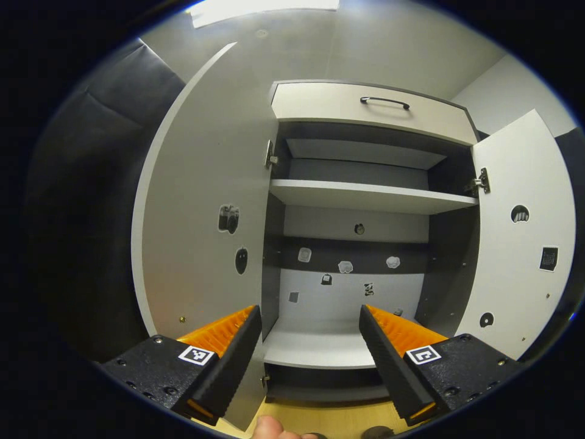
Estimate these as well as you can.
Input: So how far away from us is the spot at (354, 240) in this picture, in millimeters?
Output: Approximately 402mm.
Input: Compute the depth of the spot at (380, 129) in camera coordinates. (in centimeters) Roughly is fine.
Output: Approximately 25cm.
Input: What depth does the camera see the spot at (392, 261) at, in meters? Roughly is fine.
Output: Approximately 0.39m.
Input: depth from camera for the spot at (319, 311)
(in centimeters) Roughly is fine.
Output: Approximately 40cm.
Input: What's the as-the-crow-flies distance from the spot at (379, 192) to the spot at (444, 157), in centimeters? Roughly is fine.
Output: Approximately 23cm.
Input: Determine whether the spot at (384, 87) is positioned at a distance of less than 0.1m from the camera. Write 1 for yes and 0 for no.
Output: 0
